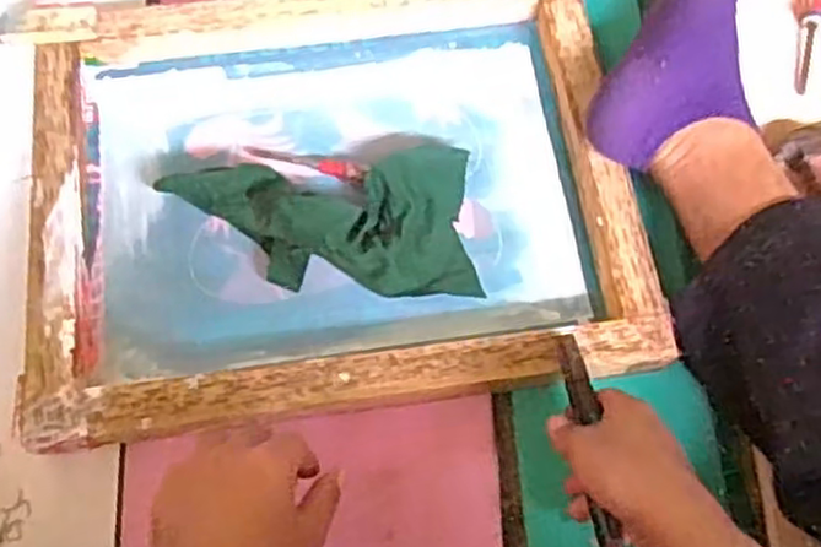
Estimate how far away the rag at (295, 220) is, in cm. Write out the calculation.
Edges: (154, 189), (468, 153)
Physical size ≈ 25.5 cm
Size in the image = √((468 - 154)² + (189 - 153)²) = 316 px
Focal length ≈ 900 px
Distance from the camera = focal length · physical size / size in the image = 900 · 25.5 / 316 = 72.6 cm
